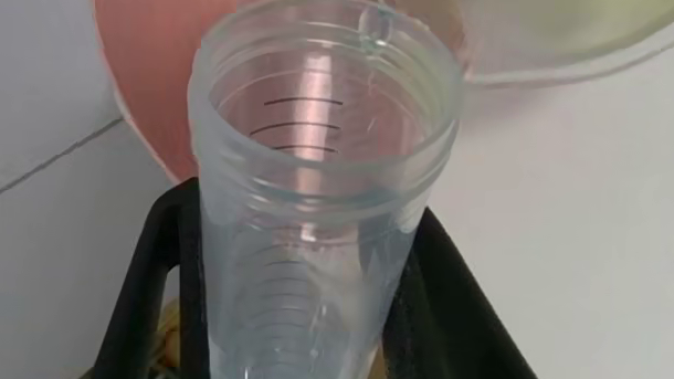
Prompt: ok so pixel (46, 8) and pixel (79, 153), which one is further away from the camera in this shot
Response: pixel (79, 153)

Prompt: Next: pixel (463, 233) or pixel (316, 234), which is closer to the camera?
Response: pixel (316, 234)

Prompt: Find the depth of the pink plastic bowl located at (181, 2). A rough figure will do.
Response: around 298 millimeters

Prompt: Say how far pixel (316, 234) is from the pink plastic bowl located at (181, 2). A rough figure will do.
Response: around 227 millimeters

